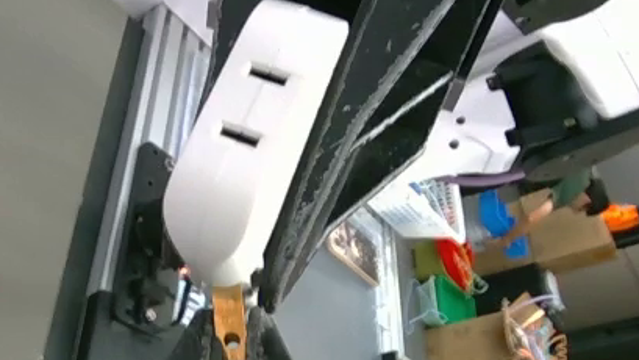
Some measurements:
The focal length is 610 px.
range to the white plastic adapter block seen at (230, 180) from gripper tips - 2.2 in
